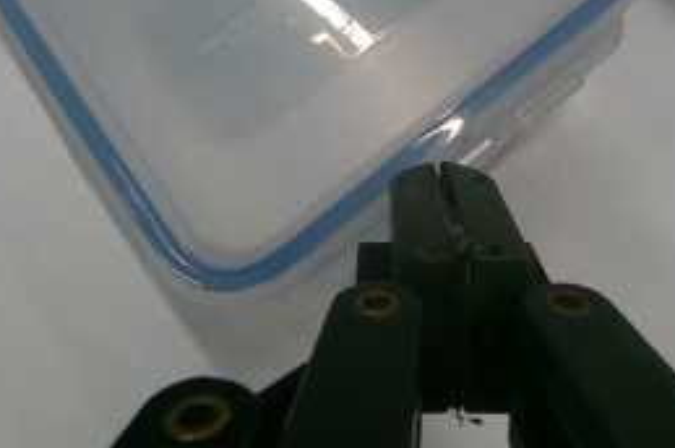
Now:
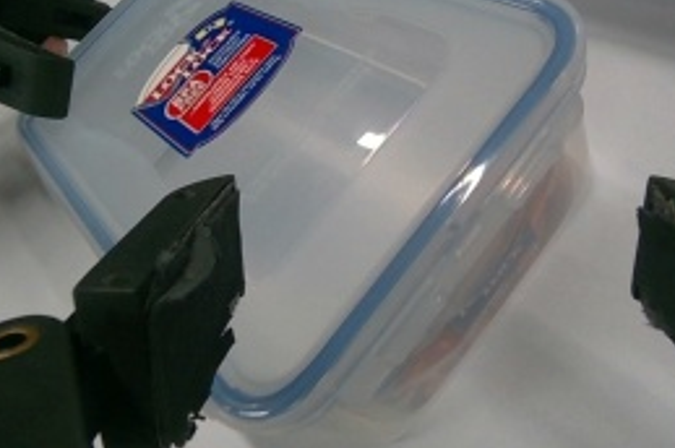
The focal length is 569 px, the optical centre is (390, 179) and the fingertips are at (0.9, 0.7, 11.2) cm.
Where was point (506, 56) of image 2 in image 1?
out of view
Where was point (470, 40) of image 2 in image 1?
out of view
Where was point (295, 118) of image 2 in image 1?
out of view
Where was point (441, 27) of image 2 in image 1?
out of view
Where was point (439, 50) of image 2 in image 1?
out of view
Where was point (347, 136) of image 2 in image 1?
[348, 11]
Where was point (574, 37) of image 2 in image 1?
out of view
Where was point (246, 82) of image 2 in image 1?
out of view
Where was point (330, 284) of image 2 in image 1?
[307, 172]
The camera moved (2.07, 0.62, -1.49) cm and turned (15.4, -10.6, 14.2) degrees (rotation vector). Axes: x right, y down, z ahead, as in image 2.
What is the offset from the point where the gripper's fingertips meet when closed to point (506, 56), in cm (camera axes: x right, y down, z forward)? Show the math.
Same point in image 1: out of view, so can't triangulate
Depth ≈ 13.2 cm
Right of the camera = (x − centre x) × depth / focal length = (506 − 390) × 13.2 / 569 = 2.7 cm
Down from the camera = (y − centre y) × depth / focal length = (56 − 179) × 13.2 / 569 = -2.9 cm
From the fingertips = (right, down, depth) − fingertips = (2.7, -2.9, 13.2) − (0.9, 0.7, 11.2) = (1.8, -3.6, 2.0) cm
Between the fingers? no
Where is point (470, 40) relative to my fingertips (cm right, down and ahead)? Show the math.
Same point in image 1: out of view, so can't triangulate
Depth ≈ 13.8 cm
Right of the camera = (x − centre x) × depth / focal length = (470 − 390) × 13.8 / 569 = 1.9 cm
Down from the camera = (y − centre y) × depth / focal length = (40 − 179) × 13.8 / 569 = -3.4 cm
From the fingertips = (right, down, depth) − fingertips = (1.9, -3.4, 13.8) − (0.9, 0.7, 11.2) = (1.0, -4.1, 2.6) cm
Between the fingers? no
